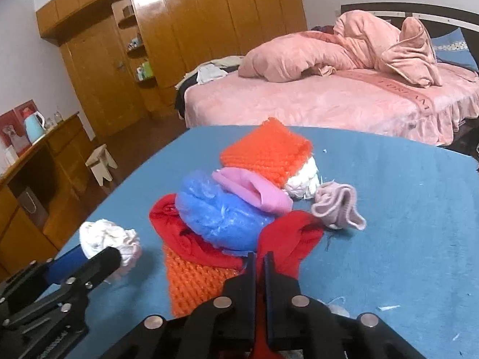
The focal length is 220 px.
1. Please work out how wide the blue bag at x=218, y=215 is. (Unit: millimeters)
43 millimeters.
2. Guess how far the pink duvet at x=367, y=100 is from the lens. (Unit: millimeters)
580 millimeters.
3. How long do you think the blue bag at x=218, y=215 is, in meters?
0.073 meters.
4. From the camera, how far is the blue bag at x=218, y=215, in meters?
0.162 meters.
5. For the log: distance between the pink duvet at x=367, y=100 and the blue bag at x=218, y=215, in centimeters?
64.1 centimeters.
